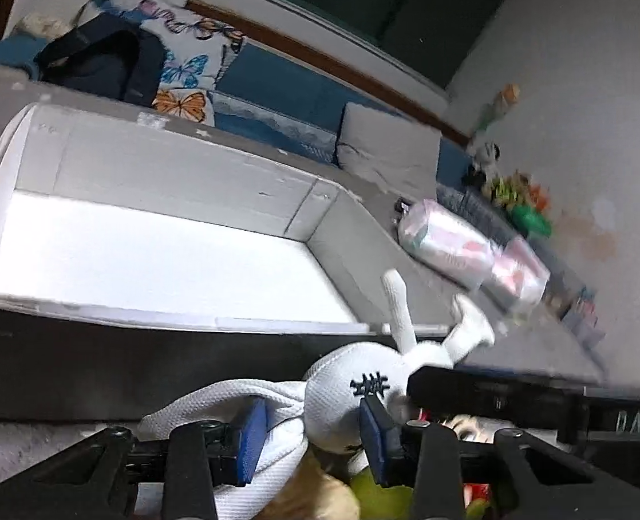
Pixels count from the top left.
What's nearer the camera in this picture, pixel <137, 205> or pixel <546, 361>? -> Pixel <137, 205>
Tell me which of pixel <229, 196> and pixel <225, 289> sits nearer to the lens. -> Pixel <225, 289>
Check whether the distance from the camera to pixel <577, 237> exceeds 170 in. -> Nope
How far do you reckon pixel <225, 289> is from pixel <229, 196>? -> 3.8 in
which of pixel <164, 149> and pixel <430, 164> does the camera see from farther away -> Pixel <430, 164>
dist pixel <430, 164> to pixel <137, 205>? -> 82.5 in
